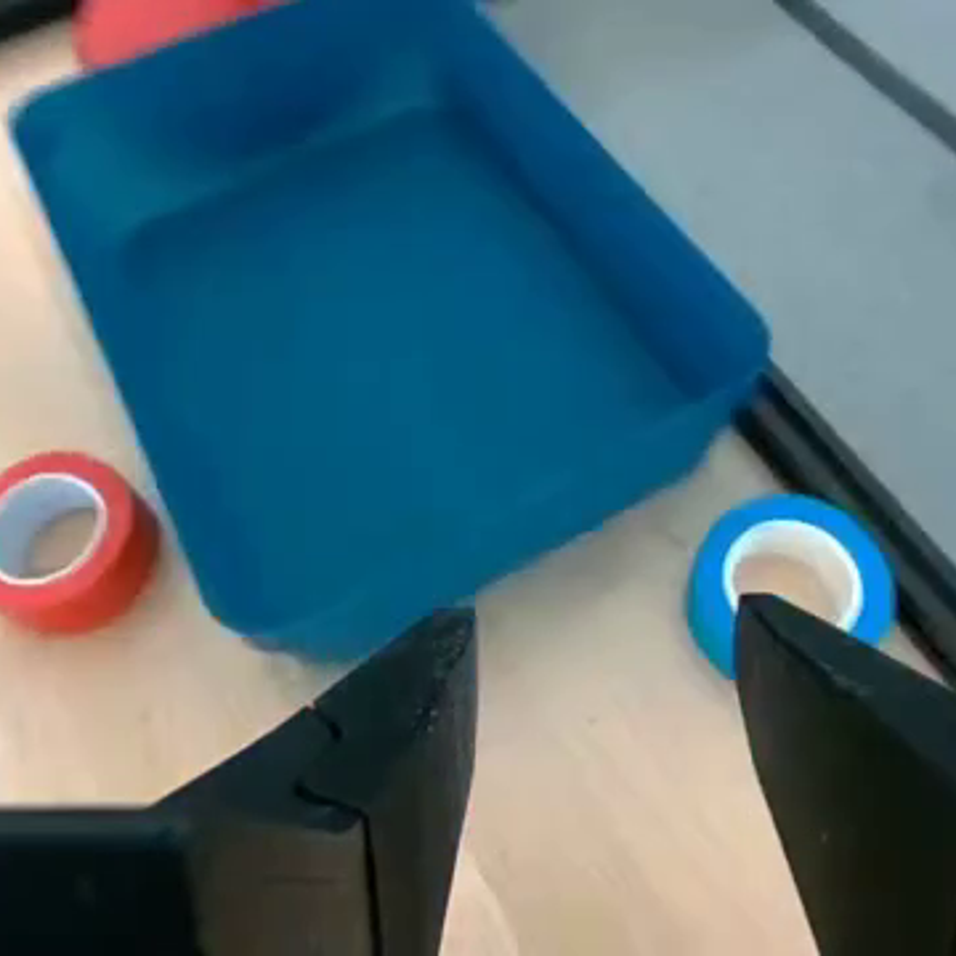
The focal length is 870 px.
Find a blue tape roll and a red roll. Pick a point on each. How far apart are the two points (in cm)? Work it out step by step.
Blue tape roll: at (763, 529), depth ≈ 28.2 cm
Red roll: at (67, 601), depth ≈ 28.2 cm
Difference across the image ≈ 22.9 cm
Depth difference = 28.2 - 28.2 = 0.0 cm
Distance = √(difference across the image² + depth difference²) = √(22.9² + 0.0²) = 22.9 cm
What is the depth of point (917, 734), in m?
0.068
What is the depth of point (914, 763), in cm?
6.6
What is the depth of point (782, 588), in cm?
29.9
